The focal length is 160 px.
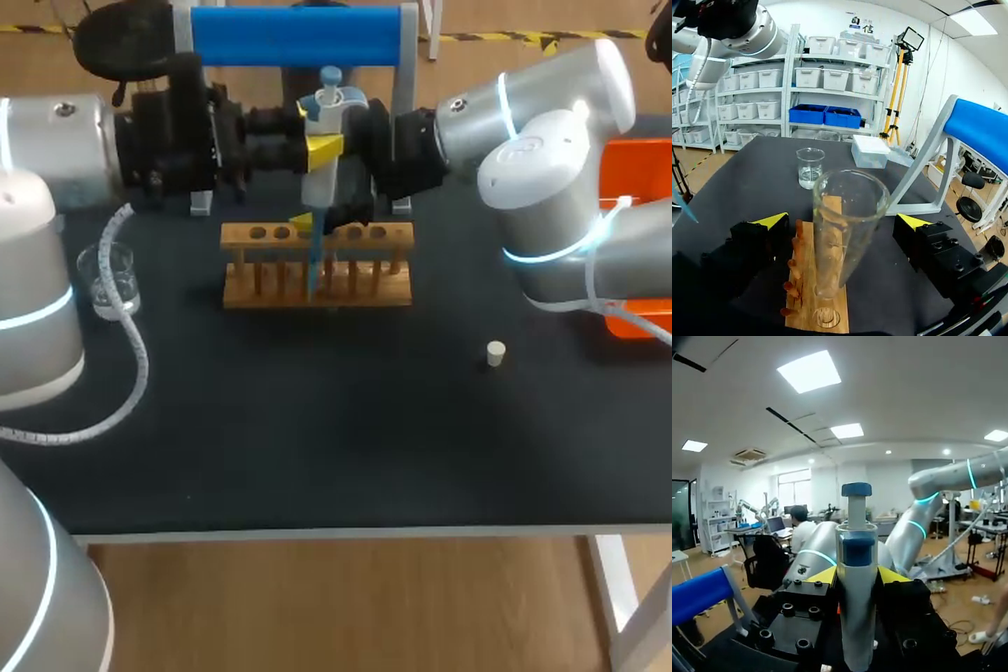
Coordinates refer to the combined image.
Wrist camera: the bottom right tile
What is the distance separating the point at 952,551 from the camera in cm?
185.9

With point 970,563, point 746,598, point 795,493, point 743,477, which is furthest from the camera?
point 795,493

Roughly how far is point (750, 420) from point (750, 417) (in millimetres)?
104

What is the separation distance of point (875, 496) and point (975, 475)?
495.4 cm

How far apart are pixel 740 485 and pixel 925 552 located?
225.86 inches

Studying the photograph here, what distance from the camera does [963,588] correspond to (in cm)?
129.8

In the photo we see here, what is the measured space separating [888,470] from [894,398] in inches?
136.88

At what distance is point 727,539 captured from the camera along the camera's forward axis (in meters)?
3.664

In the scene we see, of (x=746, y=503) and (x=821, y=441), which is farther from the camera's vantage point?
(x=821, y=441)

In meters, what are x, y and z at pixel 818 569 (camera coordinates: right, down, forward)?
(-0.041, 0.119, 0.271)

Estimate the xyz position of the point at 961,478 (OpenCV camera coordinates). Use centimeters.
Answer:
(37.0, -8.2, 37.4)

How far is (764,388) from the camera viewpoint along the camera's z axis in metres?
1.399

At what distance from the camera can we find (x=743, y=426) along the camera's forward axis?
85.64 inches

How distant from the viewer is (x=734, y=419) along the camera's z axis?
186.4cm

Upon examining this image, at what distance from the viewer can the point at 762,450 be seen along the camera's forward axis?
3.565 m

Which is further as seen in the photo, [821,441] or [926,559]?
[821,441]

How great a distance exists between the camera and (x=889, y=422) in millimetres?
2655
